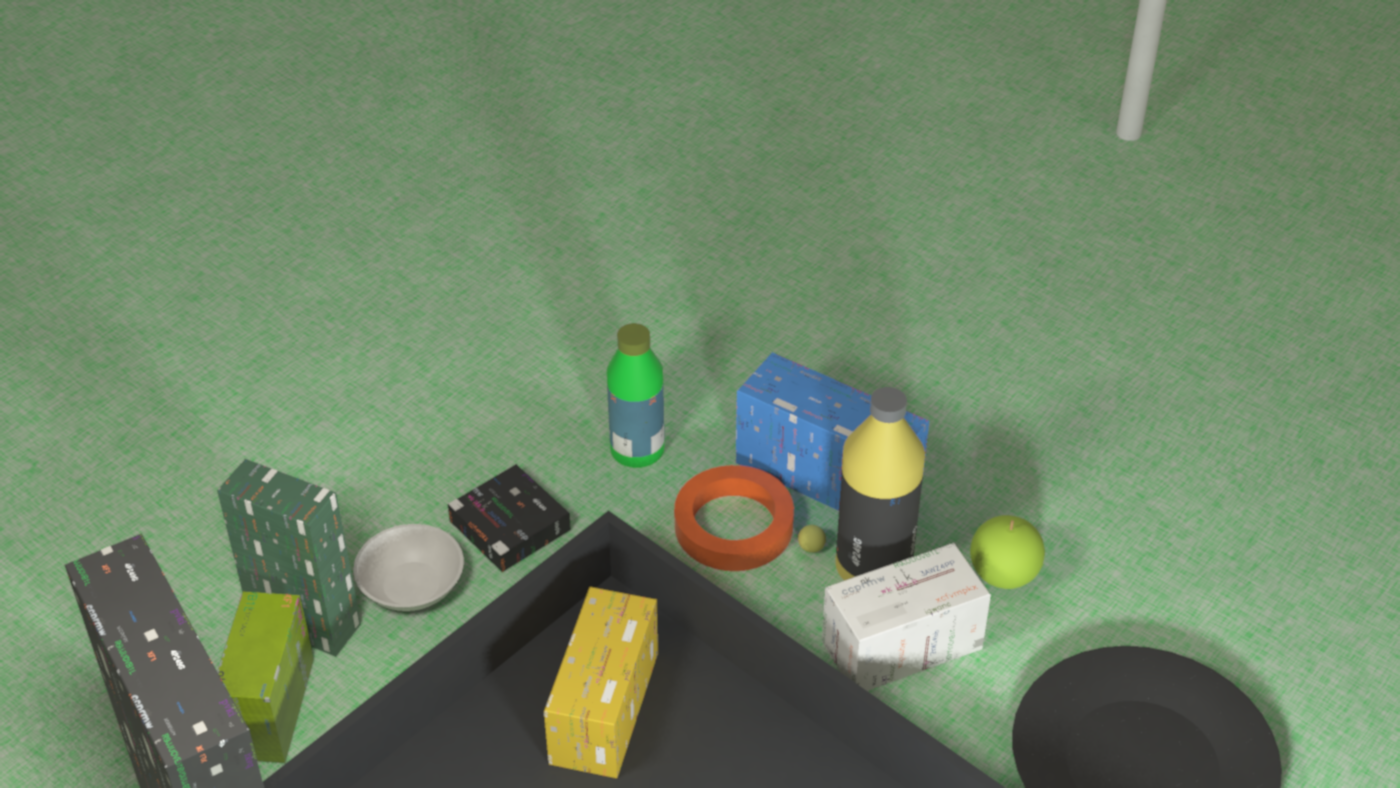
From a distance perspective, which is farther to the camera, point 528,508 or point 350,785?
point 528,508

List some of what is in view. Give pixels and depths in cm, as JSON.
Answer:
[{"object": "bottle", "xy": [879, 489], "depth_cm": 170.5}, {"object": "box", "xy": [292, 548], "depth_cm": 166.1}]

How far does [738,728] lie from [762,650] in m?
0.068

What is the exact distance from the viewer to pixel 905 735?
1604mm

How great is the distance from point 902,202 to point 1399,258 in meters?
0.526

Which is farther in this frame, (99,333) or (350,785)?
(99,333)

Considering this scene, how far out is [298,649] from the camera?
1.690 meters

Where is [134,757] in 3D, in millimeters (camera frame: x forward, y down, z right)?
(1553, 280, -436)

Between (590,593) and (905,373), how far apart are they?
46.3 centimetres

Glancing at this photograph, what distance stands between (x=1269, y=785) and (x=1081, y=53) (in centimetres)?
104.7

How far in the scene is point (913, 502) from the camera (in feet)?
5.685

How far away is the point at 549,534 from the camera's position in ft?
6.010

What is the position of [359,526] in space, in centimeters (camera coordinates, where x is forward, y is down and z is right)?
(185.6, 12.2, -31.4)

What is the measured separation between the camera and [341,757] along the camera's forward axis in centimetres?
161.7

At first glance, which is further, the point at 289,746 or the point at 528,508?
the point at 528,508

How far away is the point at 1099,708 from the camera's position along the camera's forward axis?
1703mm

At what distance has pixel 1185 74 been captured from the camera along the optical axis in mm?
2360

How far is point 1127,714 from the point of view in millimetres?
1699
